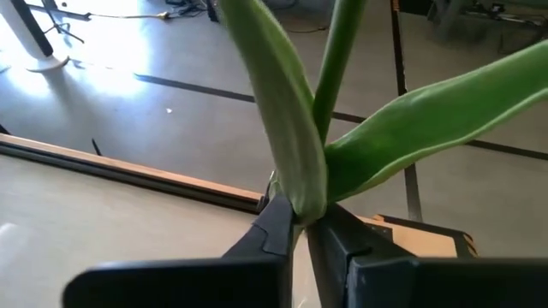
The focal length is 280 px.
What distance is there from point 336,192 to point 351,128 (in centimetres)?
189.1

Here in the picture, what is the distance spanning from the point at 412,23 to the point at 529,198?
2.255 m

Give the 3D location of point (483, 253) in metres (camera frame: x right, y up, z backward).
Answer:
(1.032, -0.507, -1.395)

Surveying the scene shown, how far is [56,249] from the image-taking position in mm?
417

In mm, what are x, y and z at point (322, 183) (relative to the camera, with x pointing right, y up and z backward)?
(13, -9, -88)

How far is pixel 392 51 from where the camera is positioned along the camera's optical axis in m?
2.648

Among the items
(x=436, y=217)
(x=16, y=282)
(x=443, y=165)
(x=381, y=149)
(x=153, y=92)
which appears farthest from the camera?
(x=153, y=92)

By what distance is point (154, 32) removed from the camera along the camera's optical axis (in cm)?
256.0

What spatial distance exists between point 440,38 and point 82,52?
11.114 ft

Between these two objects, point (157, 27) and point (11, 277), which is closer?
point (11, 277)

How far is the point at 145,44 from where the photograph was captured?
94.49 inches

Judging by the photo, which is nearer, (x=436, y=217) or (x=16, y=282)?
(x=16, y=282)

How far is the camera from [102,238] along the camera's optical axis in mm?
432

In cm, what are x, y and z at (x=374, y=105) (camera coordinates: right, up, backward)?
(71.6, 36.3, -209.5)

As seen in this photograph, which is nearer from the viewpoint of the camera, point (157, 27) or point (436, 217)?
point (436, 217)

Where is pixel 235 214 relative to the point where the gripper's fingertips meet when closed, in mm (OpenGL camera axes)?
(-87, -85, -366)

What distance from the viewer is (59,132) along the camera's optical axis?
1689 mm

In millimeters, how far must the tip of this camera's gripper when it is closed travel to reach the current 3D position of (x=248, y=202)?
384

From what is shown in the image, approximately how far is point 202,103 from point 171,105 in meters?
0.209

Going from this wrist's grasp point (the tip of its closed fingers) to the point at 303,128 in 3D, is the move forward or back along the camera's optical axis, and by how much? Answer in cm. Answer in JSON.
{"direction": "back", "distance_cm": 2.7}

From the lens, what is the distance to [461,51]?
2.745 m

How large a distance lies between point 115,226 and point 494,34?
12.920ft

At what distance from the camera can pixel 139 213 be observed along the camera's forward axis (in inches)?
18.29

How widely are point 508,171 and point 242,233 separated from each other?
2004 mm

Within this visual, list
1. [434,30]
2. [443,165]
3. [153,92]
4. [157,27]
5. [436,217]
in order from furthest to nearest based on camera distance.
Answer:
[434,30]
[157,27]
[153,92]
[443,165]
[436,217]

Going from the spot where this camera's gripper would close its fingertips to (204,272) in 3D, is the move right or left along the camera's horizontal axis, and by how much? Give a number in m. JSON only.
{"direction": "left", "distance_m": 0.020}

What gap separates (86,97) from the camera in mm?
1912
